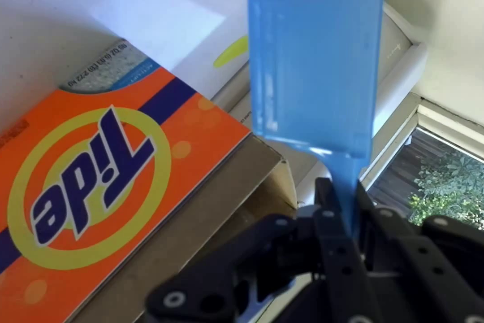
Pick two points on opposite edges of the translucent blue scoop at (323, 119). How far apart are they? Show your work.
Physical size ≈ 5.4 cm
Opposite edges: (252, 119), (374, 119)
Size in pixels = 374 - 252 = 122 px
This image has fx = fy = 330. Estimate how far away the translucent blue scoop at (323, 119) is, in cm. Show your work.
Distance from the camera = focal length × physical size / size in pixels = 330 × 5.4 / 122 = 14.6 cm
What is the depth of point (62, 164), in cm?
26.6
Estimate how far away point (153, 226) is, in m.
0.228
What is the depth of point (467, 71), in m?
0.652
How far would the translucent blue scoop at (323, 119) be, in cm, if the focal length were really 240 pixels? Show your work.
Distance from the camera = focal length × physical size / size in pixels = 240 × 5.4 / 122 = 10.6 cm
